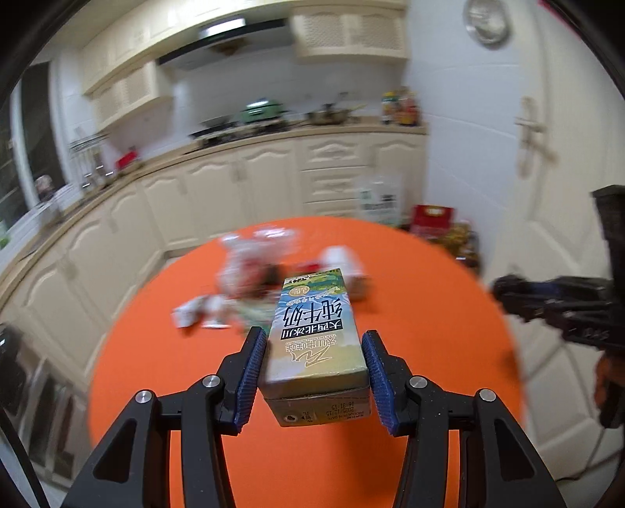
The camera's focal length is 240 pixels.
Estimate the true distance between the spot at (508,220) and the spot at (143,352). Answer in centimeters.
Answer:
Somewhere around 94.9 centimeters.
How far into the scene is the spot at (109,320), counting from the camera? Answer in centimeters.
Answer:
The depth is 116.2 centimeters.
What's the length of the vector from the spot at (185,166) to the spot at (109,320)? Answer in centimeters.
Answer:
Estimated: 115.2 centimeters.
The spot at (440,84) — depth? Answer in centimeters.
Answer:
About 96.4 centimeters from the camera.
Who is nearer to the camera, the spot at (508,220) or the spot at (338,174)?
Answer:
That would be the spot at (508,220).
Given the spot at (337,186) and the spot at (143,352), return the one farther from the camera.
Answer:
That would be the spot at (337,186).
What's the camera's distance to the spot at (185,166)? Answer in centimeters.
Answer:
148.0 centimeters.
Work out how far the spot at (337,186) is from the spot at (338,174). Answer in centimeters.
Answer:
Roughly 8.5 centimeters in a straight line.
